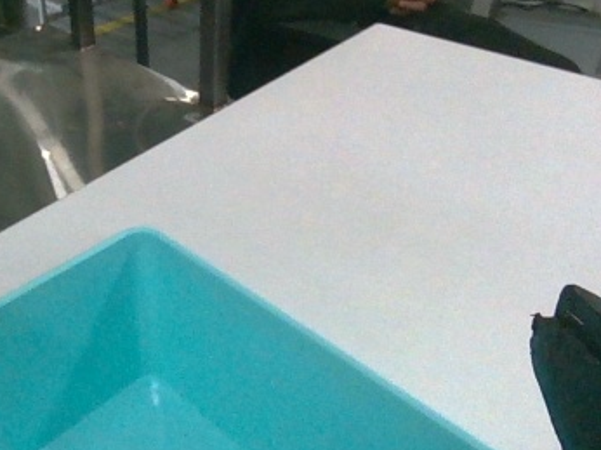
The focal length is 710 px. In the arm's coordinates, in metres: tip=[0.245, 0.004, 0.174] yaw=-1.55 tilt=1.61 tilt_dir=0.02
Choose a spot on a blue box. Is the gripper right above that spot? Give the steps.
Blue box: pixel (325, 405)
Where the gripper would land: below the image
Offset right in the image ~ 0.045 m
Offset up in the image ~ 0.135 m
Image right, in the arm's axes = (cos(yaw), sin(yaw)) = (cos(-1.55), sin(-1.55)) = (0.021, -1.000)
Image up, in the arm's axes = (-sin(yaw), cos(yaw)) = (1.000, 0.021)
Move = offset right * image right + offset up * image up = 0.045 * (0.021, -1.000) + 0.135 * (1.000, 0.021) = (0.136, -0.042) m
New position = tip + move = (0.245, 0.004) + (0.136, -0.042) = (0.381, -0.038) m
Length of the move = sqrt(0.136**2 + (-0.042)**2) = 0.142 m
Lined up (within 0.02 m)? 0.142 >= 0.02, so no
